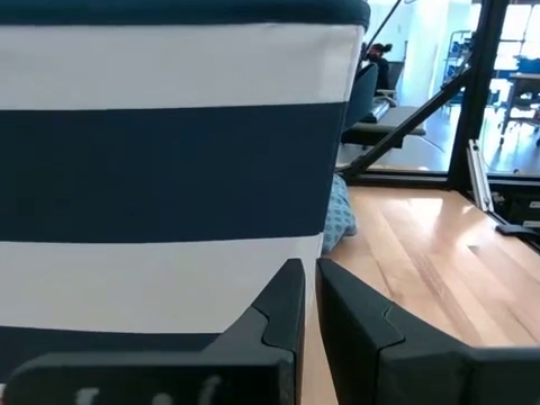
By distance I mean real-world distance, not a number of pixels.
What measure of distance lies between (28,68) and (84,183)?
50 mm

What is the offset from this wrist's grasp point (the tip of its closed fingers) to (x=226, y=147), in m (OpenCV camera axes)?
(-0.029, -0.044, 0.049)

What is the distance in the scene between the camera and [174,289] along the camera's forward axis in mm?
196

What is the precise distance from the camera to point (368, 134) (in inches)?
43.10

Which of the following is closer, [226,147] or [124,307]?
[226,147]

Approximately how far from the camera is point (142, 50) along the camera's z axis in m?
0.137

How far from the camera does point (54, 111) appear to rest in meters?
0.145

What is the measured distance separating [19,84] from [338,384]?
0.497ft

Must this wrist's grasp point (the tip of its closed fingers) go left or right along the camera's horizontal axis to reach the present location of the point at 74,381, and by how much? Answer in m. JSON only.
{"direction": "left", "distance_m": 0.030}

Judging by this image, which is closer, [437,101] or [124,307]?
[124,307]

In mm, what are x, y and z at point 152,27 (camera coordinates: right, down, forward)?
(-43, -64, 134)

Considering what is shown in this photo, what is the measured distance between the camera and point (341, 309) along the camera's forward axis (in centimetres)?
7.7

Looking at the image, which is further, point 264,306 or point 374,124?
point 374,124

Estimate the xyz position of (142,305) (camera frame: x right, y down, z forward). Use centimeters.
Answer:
(-7.1, 5.7, 20.2)

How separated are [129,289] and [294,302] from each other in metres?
0.146

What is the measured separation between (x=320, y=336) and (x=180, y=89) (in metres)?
0.274

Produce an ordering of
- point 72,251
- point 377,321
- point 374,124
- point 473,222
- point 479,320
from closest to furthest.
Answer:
point 377,321 → point 72,251 → point 479,320 → point 473,222 → point 374,124

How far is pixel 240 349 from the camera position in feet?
0.187

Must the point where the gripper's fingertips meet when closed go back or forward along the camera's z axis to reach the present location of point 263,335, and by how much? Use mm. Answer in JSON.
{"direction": "back", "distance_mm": 47}

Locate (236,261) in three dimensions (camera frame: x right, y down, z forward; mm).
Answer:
(-17, 31, 189)

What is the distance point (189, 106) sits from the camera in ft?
0.487

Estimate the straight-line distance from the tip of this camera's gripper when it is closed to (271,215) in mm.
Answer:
69

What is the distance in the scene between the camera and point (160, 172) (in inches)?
6.36

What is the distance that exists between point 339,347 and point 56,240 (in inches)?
6.11

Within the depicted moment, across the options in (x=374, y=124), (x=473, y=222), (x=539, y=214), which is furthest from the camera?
(x=374, y=124)

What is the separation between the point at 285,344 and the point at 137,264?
0.480 feet

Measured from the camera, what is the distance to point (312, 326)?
35.6 cm
